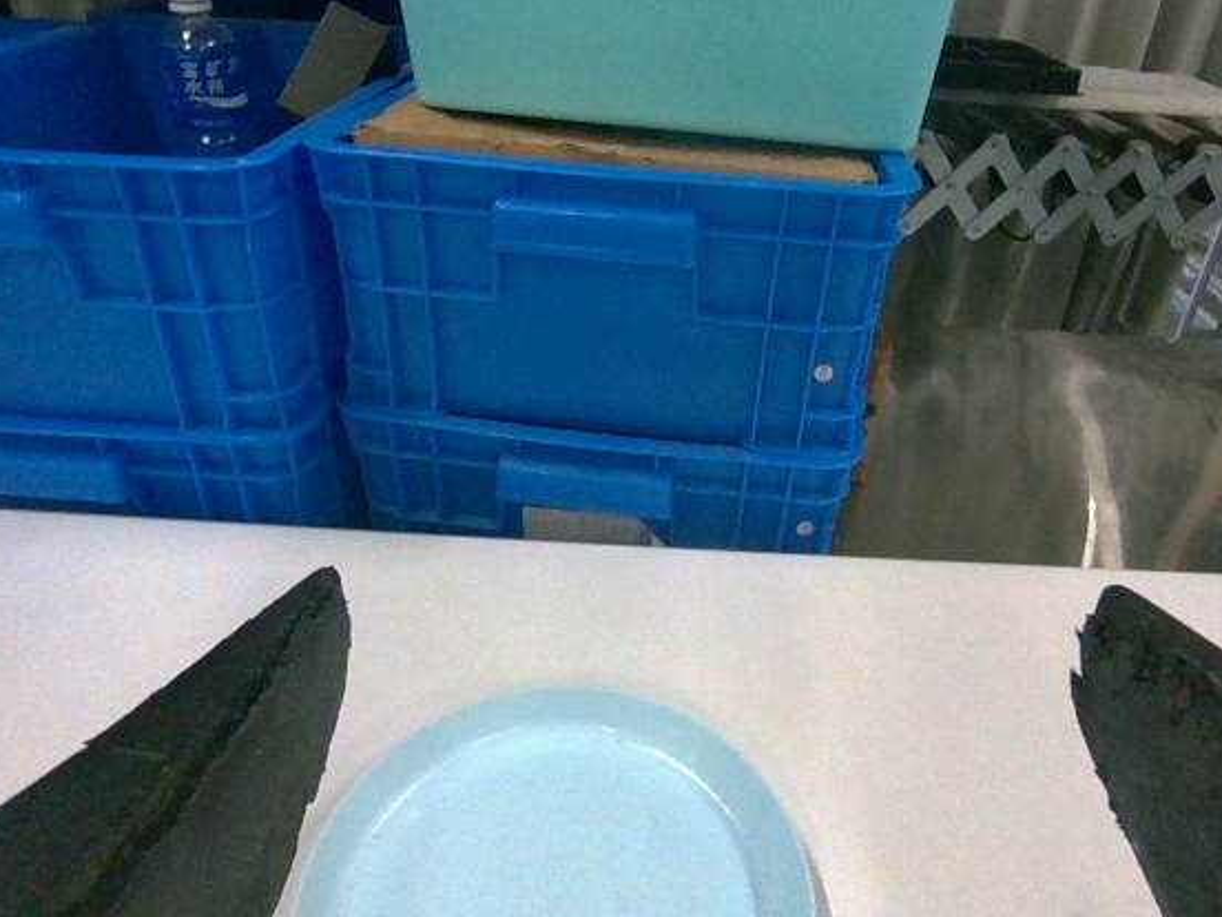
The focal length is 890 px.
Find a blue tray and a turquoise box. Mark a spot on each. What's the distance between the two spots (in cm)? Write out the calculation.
Blue tray: at (556, 818), depth ≈ 35.9 cm
Turquoise box: at (676, 21), depth ≈ 47.9 cm
Difference in the image plane ≈ 37.9 cm
Depth difference = 47.9 − 35.9 = 12.0 cm
Straight-line distance = √(difference in the image plane² + depth difference²) = √(37.9² + 12.0²) = 39.8 cm
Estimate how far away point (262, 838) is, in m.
0.08
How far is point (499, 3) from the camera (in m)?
0.49
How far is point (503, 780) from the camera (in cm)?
37.2
